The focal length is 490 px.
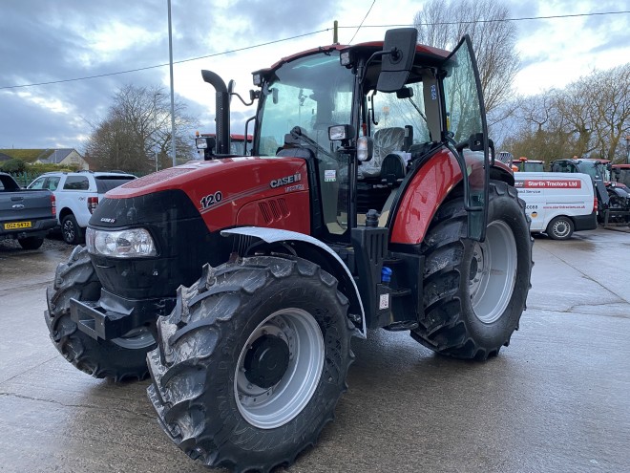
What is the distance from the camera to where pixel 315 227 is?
11.5ft

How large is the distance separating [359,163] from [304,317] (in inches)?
47.3

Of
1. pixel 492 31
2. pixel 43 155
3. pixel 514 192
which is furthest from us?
pixel 43 155

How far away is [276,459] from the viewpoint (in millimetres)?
2570

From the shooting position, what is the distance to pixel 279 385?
2.85 meters

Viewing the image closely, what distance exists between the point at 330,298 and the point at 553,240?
1289 centimetres

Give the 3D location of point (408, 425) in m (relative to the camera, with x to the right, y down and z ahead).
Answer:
(0.59, 1.20, 3.12)

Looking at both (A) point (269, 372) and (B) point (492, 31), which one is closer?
(A) point (269, 372)

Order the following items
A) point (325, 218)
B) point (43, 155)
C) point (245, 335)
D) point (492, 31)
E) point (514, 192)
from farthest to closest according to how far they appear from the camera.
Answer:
point (43, 155), point (492, 31), point (514, 192), point (325, 218), point (245, 335)

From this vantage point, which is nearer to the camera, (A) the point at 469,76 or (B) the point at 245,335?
(B) the point at 245,335

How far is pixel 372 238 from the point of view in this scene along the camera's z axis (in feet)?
10.8

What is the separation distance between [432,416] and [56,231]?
41.1 ft

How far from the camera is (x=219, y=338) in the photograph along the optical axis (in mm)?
2336

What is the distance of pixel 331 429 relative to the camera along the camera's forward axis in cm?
306

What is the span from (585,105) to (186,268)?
3480 centimetres

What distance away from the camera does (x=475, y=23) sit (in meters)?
21.4

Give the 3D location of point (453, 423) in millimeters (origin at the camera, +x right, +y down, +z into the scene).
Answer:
(887, 1195, 3145)

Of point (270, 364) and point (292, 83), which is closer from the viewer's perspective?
point (270, 364)

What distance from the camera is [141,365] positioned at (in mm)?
3723

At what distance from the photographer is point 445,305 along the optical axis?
3.64m

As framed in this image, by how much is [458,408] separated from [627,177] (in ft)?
74.3

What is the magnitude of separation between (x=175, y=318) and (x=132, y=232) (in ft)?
1.96

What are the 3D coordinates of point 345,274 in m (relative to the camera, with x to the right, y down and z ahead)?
(0.19, 0.24, 3.07)
